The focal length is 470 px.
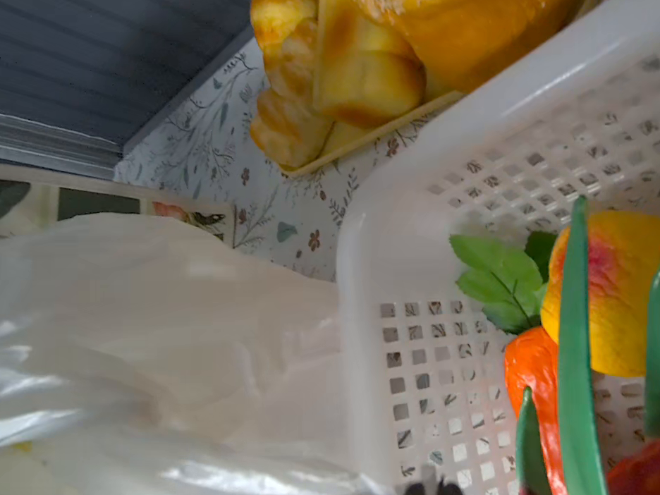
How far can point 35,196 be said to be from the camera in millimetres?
437

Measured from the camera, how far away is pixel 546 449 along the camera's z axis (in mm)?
198

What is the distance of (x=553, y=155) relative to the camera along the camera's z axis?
0.575 ft

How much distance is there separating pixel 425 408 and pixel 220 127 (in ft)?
1.473

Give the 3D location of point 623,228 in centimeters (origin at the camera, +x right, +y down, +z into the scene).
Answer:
(11.3, -0.7, 16.2)

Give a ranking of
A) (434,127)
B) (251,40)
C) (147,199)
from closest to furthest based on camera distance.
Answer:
1. (434,127)
2. (147,199)
3. (251,40)

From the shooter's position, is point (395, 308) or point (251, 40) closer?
point (395, 308)

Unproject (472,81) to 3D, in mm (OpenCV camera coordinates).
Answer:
(84, -91, 265)

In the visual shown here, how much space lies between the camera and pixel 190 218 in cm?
51.5

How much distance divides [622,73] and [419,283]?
0.407 ft

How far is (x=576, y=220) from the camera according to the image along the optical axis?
0.434 feet

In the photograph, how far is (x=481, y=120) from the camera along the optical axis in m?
0.169

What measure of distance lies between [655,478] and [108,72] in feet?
2.428

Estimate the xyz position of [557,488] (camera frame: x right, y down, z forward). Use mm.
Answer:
(103, 103, 199)

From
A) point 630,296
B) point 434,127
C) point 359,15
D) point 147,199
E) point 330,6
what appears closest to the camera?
point 630,296

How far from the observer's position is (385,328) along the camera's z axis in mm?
214

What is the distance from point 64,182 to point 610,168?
42.5 cm

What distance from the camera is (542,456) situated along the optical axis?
0.188 meters

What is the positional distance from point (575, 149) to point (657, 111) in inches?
1.25

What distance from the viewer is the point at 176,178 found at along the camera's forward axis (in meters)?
0.656

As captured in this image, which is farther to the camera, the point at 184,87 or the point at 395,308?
the point at 184,87

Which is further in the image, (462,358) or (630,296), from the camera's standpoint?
(462,358)

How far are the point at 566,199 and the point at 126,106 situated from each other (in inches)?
28.54
